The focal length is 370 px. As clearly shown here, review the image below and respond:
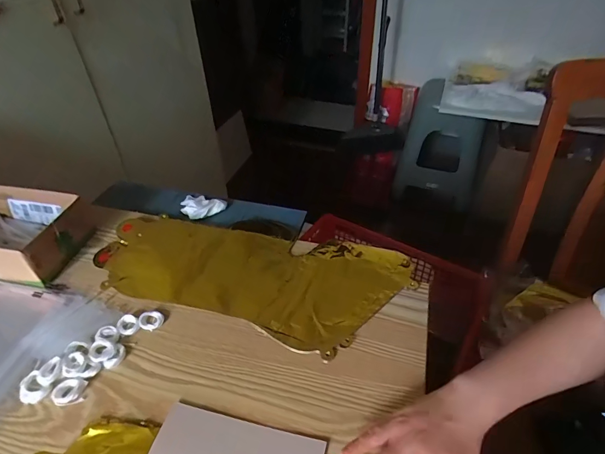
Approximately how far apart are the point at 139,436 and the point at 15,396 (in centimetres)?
16.1

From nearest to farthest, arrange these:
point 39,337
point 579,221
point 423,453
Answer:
point 423,453 < point 39,337 < point 579,221

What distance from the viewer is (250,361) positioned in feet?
1.427

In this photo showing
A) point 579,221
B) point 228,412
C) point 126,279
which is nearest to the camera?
point 228,412

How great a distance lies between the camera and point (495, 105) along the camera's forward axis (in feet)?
5.841

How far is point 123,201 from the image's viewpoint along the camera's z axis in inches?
37.13

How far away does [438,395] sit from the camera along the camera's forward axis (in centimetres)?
36.7

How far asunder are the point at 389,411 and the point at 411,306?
0.145 meters

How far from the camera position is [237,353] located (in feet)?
1.453

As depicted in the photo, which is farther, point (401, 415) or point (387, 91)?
point (387, 91)

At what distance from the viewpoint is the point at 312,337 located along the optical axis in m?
0.452

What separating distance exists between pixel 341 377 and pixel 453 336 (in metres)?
0.584

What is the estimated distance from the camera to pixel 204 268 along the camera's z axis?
1.770 ft

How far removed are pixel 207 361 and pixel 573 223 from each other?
789 mm

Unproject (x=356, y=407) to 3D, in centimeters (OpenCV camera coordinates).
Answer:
(5.7, 19.0, 39.1)

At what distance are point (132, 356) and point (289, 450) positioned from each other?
21.5 cm

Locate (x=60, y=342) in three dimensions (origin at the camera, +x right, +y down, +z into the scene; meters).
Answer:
(-0.295, 0.140, 0.453)

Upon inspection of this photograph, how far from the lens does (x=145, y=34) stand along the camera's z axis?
1.081 metres

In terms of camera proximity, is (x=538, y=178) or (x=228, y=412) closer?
(x=228, y=412)

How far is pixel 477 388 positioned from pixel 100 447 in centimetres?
37.2

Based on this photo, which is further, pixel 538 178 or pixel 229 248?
pixel 538 178

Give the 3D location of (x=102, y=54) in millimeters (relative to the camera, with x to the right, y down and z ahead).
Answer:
(-564, -487, 1049)

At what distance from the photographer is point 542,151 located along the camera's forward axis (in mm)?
768
